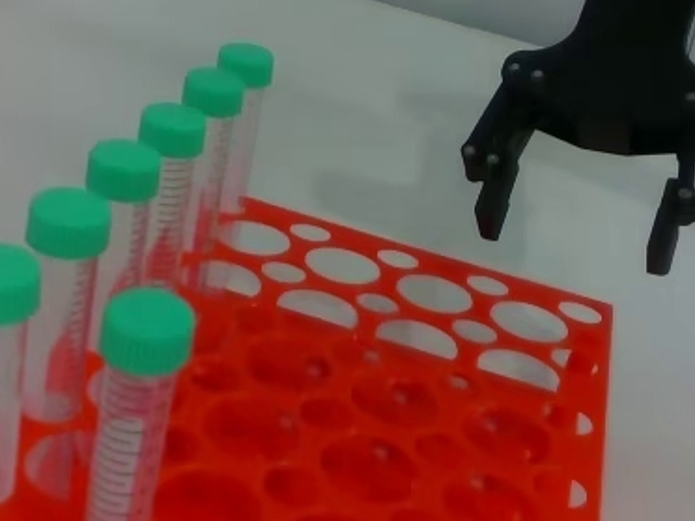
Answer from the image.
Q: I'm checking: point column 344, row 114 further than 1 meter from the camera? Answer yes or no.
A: no
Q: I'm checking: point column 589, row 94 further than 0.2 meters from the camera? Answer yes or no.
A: yes
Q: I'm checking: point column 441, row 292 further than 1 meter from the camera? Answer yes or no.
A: no
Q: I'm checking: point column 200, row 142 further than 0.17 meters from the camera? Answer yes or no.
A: yes
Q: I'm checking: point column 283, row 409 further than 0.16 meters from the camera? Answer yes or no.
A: yes
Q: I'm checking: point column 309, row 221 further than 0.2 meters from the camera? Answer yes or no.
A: yes
